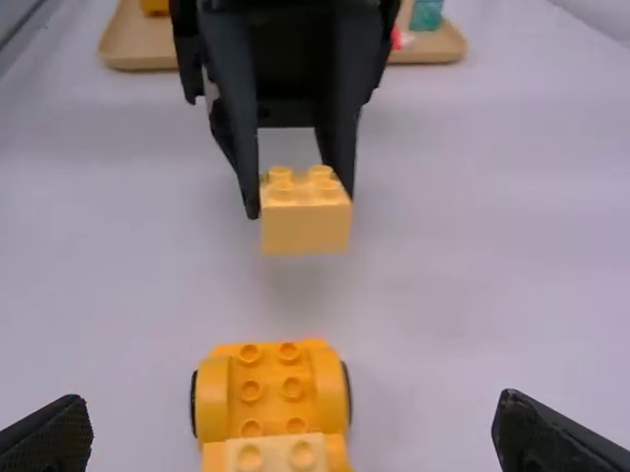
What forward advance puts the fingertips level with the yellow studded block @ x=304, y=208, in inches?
2.8 in forward.
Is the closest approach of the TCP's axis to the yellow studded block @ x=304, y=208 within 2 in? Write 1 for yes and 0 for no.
1
